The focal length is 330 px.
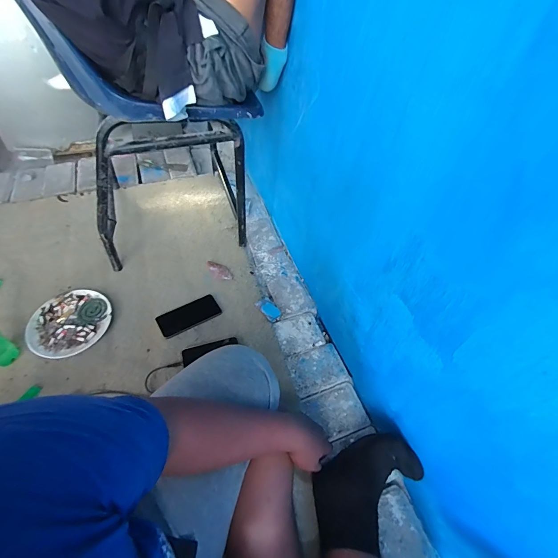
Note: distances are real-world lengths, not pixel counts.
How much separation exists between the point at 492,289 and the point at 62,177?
1.519 m

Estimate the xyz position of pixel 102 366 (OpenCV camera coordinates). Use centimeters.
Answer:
(-43.1, 21.5, 80.2)

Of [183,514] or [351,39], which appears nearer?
[183,514]

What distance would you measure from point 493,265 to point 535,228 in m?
0.064

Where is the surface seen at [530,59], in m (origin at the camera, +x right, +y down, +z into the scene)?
(0.232, -0.202, 0.303)

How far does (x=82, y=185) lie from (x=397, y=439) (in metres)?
1.346

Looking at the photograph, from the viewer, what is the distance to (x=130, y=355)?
821mm

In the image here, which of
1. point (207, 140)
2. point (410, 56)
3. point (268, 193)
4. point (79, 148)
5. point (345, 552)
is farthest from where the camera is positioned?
point (79, 148)

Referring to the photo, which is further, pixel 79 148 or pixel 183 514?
pixel 79 148

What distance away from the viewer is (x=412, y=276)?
20.47 inches

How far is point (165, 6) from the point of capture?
55.4 centimetres

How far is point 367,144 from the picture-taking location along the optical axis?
0.567 meters

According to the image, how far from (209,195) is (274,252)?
0.375 meters

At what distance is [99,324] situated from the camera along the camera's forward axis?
860 millimetres

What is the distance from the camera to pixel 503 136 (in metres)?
0.340

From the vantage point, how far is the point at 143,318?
0.880m

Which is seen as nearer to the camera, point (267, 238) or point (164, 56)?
point (164, 56)

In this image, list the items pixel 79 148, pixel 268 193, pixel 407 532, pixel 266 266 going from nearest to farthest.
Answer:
pixel 407 532
pixel 266 266
pixel 268 193
pixel 79 148

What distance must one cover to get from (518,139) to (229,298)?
74.9 cm

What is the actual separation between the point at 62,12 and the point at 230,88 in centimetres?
28.6

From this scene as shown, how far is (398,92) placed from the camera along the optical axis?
47.1cm

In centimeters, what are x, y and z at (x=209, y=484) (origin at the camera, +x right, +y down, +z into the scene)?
(-10.3, 30.3, 48.4)

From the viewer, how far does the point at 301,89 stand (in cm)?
77.4
